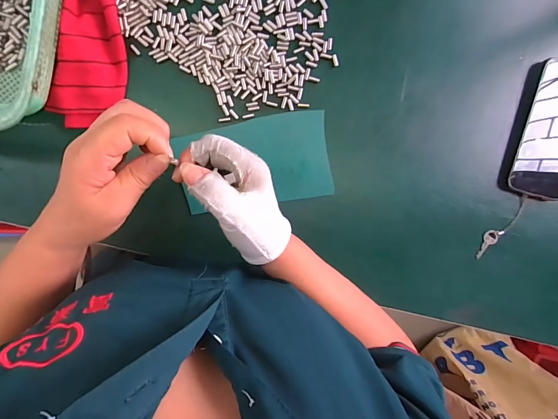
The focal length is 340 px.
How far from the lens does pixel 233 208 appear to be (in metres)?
0.260

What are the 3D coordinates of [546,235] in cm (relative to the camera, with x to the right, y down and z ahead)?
(34.7, 3.4, 46.5)

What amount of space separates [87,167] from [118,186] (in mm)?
26

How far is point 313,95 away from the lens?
39.8 centimetres

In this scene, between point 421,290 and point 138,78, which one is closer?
point 138,78

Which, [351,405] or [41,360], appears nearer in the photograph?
[41,360]

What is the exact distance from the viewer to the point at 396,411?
0.243 m

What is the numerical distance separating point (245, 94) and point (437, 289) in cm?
34.3

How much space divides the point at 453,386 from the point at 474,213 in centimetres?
84.9

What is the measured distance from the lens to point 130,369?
0.174 metres

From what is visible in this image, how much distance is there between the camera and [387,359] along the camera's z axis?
1.058ft

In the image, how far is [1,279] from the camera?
27.3cm

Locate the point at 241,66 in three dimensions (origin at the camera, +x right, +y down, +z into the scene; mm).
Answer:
(-43, -161, 380)

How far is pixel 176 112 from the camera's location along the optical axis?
1.238ft

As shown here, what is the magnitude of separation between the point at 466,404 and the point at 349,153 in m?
0.763

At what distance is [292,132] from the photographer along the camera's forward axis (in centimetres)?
39.5

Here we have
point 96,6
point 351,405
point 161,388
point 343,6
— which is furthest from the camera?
point 343,6

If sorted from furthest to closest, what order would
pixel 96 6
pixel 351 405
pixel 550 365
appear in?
pixel 550 365, pixel 96 6, pixel 351 405

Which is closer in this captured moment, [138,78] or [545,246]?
[138,78]

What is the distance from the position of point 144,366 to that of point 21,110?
251 mm

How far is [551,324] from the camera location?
488 millimetres

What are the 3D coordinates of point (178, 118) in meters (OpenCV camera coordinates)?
(-0.115, -0.104, 0.378)

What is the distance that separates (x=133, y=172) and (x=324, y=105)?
9.46 inches
